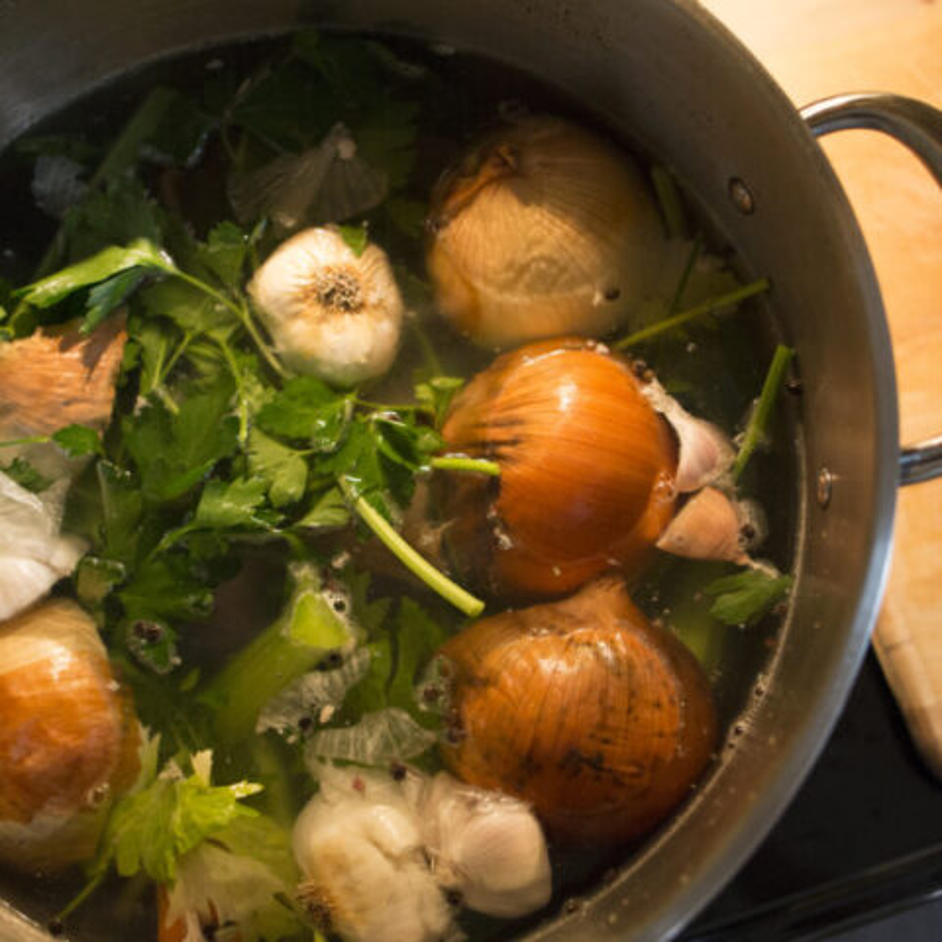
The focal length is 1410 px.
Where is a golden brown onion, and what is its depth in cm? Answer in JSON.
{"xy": [579, 713], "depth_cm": 38.8}
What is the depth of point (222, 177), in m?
0.446
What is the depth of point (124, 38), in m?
0.449
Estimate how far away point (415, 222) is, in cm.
43.5
